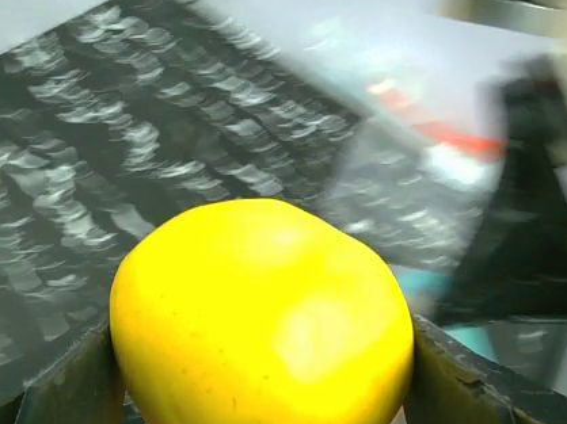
<question>How far away does pixel (x=263, y=180) sit from the point where this was shot?
[A] 37.1 inches
[B] 16.2 inches
[C] 24.5 inches
[D] 10.7 inches</question>
<answer>C</answer>
<question>Could you estimate how far pixel (x=270, y=252) is from the camera?
[A] 2.3 inches
[B] 3.2 inches
[C] 4.5 inches</question>
<answer>C</answer>
<question>How far away from the viewer does pixel (x=54, y=58) sit?
[A] 241.5 inches
[B] 54.9 inches
[C] 26.1 inches
[D] 115.1 inches</question>
<answer>C</answer>
<question>Report the point-to-point distance between pixel (x=535, y=260) and pixel (x=270, y=252).
[A] 6.2 inches
[B] 10.7 inches</question>
<answer>A</answer>
